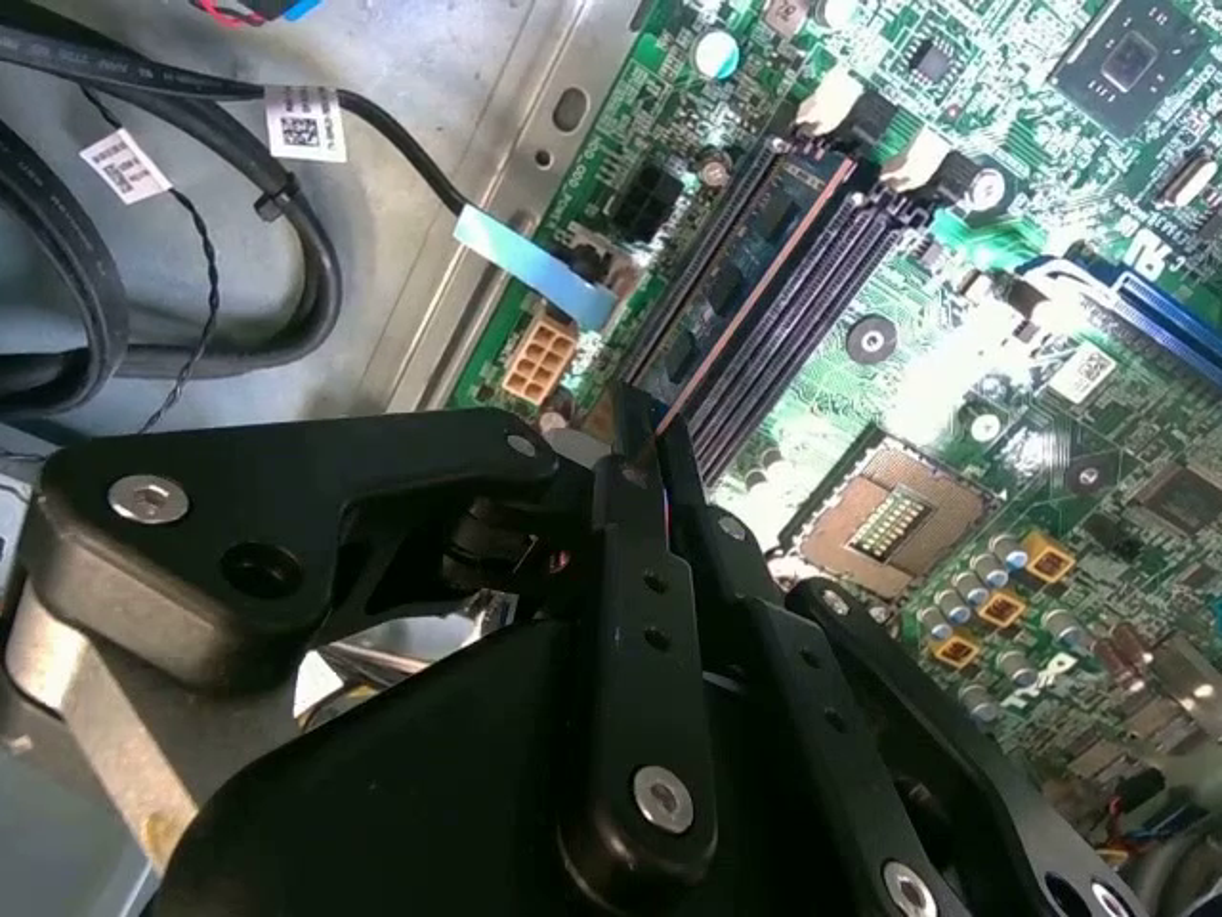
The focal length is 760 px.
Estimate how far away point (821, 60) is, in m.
0.15
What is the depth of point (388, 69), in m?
0.16
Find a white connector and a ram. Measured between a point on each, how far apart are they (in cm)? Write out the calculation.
White connector: at (545, 356), depth ~ 16.5 cm
Ram: at (753, 279), depth ~ 16.4 cm
Offset in the image plane ~ 4.8 cm
Depth offset = 16.5 - 16.4 = 0.1 cm
Total distance = sqrt(offset in the image plane**2 + depth offset**2) = sqrt(4.8**2 + 0.1**2) = 4.8 cm
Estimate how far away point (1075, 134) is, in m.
0.16
